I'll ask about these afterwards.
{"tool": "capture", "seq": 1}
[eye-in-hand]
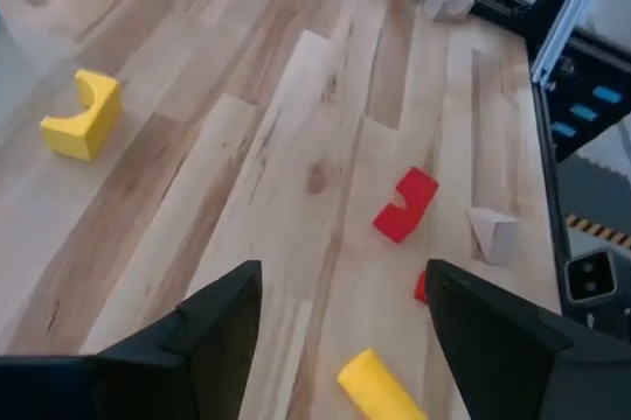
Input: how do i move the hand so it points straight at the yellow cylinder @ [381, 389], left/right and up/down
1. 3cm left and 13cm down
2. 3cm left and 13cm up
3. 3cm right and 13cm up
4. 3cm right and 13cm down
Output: 4.
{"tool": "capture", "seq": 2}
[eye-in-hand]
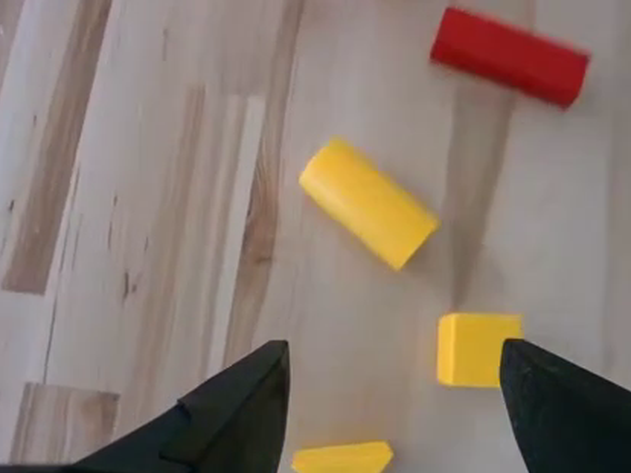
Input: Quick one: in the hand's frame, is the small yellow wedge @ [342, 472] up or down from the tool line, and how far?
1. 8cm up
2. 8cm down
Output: 2.
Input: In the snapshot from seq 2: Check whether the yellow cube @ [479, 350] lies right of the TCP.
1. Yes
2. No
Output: 1.
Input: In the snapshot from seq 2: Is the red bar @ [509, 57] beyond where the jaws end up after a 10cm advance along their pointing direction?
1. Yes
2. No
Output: 1.
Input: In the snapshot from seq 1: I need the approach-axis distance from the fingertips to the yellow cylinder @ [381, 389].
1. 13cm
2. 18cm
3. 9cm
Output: 3.
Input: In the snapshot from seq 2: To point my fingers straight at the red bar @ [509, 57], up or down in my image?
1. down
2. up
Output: 2.
